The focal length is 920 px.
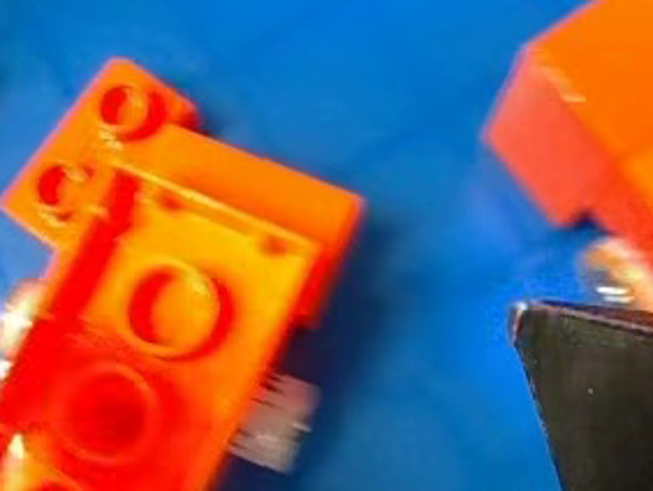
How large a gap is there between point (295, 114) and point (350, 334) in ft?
0.126

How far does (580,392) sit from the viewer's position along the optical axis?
0.100 metres

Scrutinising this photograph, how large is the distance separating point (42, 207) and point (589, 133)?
7.9 centimetres

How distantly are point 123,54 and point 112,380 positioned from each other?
0.209 feet

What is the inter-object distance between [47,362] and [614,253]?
83 millimetres

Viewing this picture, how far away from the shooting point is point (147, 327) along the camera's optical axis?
0.124 metres

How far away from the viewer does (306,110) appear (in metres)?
0.154

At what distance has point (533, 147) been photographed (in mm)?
140

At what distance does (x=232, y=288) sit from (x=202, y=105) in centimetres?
4.3

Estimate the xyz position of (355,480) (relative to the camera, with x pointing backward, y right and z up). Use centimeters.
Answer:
(-13.4, 0.4, -3.4)

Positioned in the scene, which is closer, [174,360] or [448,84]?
[174,360]

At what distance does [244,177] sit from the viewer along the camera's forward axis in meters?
0.133

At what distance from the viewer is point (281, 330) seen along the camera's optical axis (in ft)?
0.408

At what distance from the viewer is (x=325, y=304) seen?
0.142 meters

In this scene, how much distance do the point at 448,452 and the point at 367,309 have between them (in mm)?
24

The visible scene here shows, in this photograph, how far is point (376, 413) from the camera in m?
0.137

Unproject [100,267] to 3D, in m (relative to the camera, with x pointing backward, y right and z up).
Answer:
(-0.128, -0.032, -0.003)

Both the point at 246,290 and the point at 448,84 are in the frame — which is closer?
the point at 246,290

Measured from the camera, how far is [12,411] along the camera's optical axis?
120 millimetres

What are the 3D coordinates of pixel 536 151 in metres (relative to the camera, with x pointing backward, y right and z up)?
(-0.140, 0.030, 0.013)
